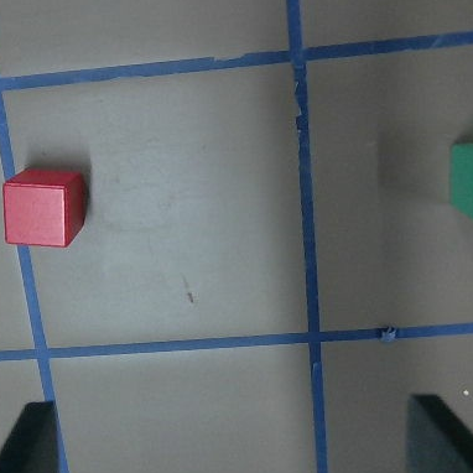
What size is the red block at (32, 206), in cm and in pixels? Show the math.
True span ≈ 6.4 cm
Endpoints: (4, 205), (84, 210)
Span in the image = √((84 - 4)² + (210 - 205)²) = 80 px
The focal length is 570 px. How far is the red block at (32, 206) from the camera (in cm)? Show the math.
Distance = focal length × true span / span in the image = 570 × 6.4 / 80 = 45.6 cm
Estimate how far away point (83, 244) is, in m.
0.488
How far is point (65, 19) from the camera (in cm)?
44.0
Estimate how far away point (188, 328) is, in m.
0.501
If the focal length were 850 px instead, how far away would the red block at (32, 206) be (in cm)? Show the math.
Distance = focal length × true span / span in the image = 850 × 6.4 / 80 = 68.0 cm
